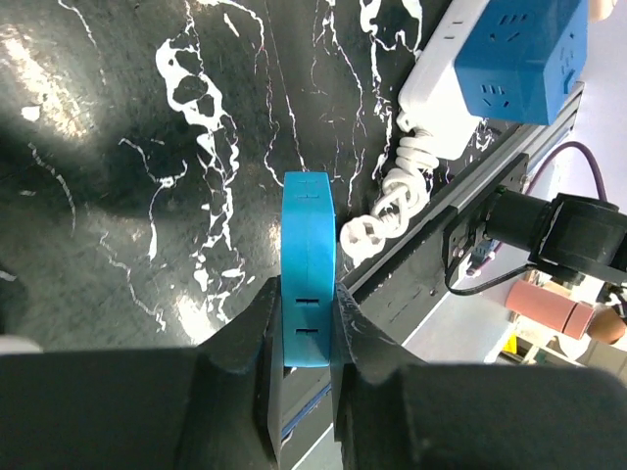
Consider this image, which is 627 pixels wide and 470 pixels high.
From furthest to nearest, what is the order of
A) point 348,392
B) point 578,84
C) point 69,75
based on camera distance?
point 578,84
point 69,75
point 348,392

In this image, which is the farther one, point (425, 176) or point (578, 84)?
point (578, 84)

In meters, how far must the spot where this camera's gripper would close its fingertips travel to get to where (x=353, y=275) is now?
0.18

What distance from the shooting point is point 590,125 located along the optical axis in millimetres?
624

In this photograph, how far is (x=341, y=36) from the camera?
0.728 feet

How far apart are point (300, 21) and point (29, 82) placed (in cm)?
12.8

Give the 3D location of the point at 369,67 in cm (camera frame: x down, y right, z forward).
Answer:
(-11.2, 3.6, 24.8)

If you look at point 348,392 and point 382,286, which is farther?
point 382,286

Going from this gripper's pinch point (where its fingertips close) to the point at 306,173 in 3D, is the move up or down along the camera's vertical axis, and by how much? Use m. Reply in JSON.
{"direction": "up", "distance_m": 0.043}

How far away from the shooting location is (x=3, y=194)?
0.14 m

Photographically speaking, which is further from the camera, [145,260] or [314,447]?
[314,447]

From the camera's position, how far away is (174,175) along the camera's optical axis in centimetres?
18.1

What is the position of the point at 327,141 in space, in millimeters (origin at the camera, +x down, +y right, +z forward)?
(-62, 8, 246)

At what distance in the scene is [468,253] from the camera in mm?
465

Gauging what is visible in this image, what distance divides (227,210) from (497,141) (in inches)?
16.04

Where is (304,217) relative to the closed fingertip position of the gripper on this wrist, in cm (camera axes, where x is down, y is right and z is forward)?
(-2.6, -0.1, -3.3)

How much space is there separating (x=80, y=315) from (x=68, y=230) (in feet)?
0.14

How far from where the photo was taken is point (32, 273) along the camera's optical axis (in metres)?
0.15

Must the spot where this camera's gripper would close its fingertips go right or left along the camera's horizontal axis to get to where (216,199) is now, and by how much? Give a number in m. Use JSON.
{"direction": "left", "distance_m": 0.050}

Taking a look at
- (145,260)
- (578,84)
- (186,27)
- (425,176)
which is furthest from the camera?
(578,84)

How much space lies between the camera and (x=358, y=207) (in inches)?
11.58

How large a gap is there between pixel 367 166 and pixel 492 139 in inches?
8.91

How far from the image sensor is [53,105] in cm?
13.9

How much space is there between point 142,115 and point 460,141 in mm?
244

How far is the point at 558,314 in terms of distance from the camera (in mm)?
691

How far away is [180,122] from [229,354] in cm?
13.2

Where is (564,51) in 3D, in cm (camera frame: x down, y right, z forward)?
(-11.5, 15.4, 23.3)
